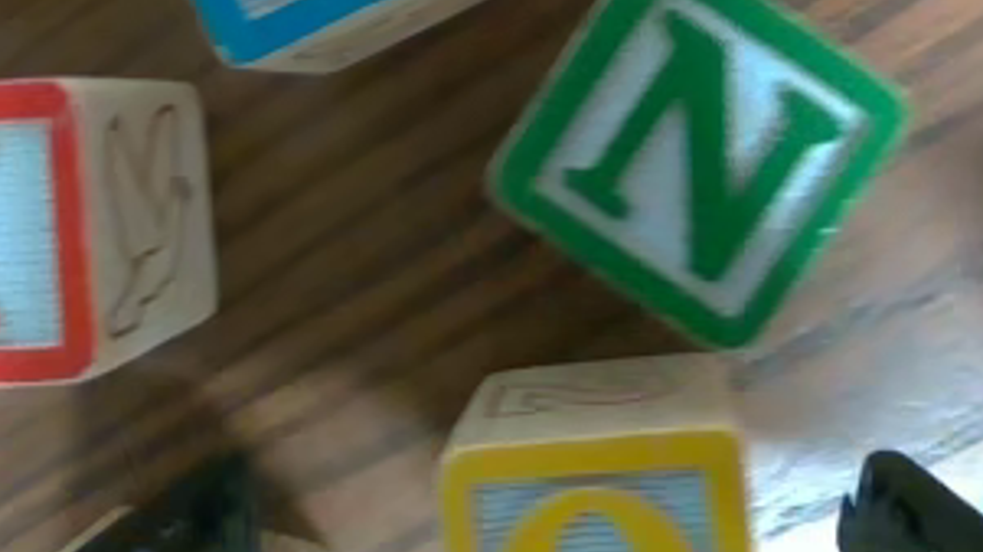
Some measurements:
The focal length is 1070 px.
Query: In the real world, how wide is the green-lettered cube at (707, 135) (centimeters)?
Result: 2.9 centimeters
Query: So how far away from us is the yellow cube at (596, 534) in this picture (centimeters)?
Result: 9.9 centimeters
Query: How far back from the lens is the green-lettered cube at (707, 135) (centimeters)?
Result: 9.8 centimeters
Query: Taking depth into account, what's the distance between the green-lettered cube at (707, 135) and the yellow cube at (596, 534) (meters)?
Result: 0.039 meters
